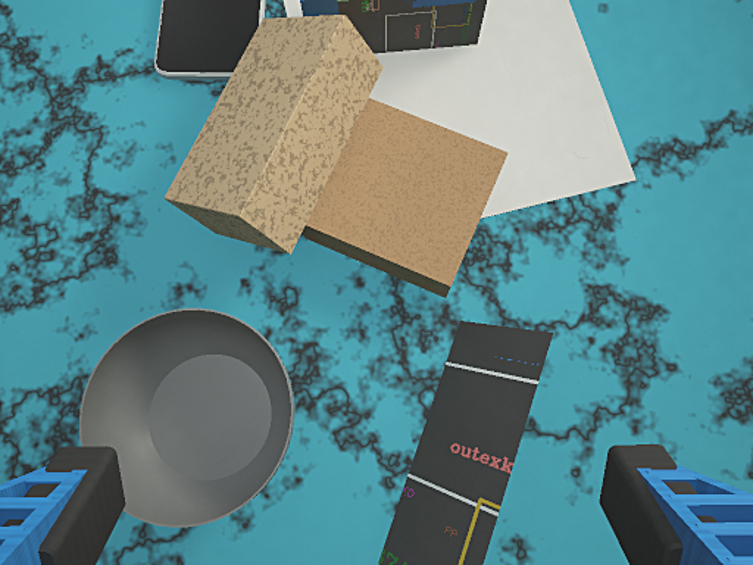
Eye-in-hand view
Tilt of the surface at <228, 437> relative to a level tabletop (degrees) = 0
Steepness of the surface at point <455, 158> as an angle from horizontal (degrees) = 0
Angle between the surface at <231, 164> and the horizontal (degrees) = 31
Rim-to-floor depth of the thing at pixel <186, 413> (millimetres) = 47
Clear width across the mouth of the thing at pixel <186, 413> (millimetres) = 114
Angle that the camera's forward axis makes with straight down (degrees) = 14
